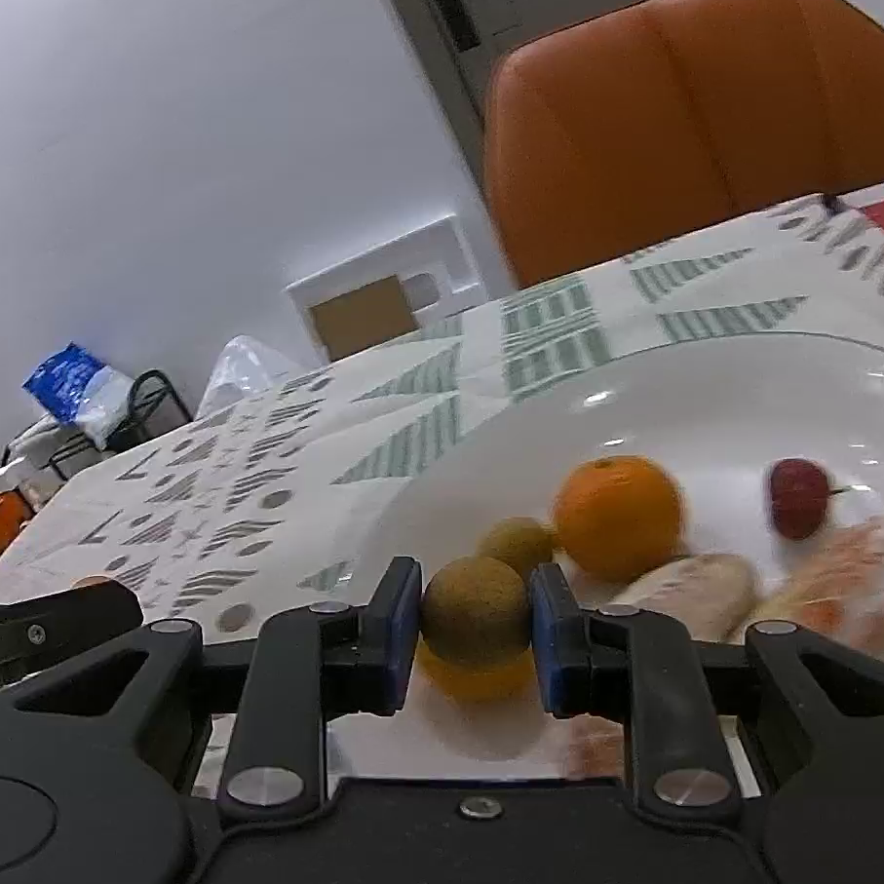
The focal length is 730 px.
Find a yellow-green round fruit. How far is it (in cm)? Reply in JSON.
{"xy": [473, 605], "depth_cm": 11.8}
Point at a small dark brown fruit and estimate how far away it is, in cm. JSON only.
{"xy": [798, 487], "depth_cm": 20.3}
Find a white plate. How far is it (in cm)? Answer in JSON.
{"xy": [711, 407], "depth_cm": 25.6}
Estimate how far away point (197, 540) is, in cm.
37.9
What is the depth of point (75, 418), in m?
1.732
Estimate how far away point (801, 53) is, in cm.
62.3
